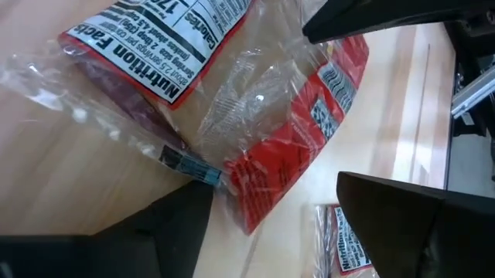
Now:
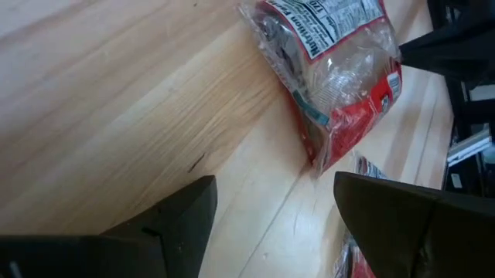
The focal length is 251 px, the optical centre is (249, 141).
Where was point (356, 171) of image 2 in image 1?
[317, 240]
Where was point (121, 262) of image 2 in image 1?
on the gripper
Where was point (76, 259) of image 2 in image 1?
on the gripper
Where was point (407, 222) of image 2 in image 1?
on the gripper
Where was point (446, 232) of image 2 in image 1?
on the gripper
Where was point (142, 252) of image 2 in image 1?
on the gripper
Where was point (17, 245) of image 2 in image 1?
on the gripper
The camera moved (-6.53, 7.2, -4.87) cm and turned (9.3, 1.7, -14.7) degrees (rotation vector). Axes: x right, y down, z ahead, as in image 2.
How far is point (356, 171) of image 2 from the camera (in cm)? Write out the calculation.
Match in image 1: (317, 240)
Lens distortion: small
With the camera's turn undone = (317, 240) rotated by (-9.3, -1.7, 14.7) degrees = (280, 304)
Shift in y = 304 − 171 = 133 px
Pixels from centre = 304 − 141 = 163 px
Depth = (focal length × move down − pixels from centre × move ahead) ÷ shift = (251 × 7.2 − 163 × (-4.87)) ÷ 133 = (1807.2 − (-793.81)) ÷ 133 = 2601.01 ÷ 133 = 19.6 cm
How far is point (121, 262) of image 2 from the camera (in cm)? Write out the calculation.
Match in image 1: it moves with the camera, so can't triangulate
Depth by eye ≈ 4.6 cm
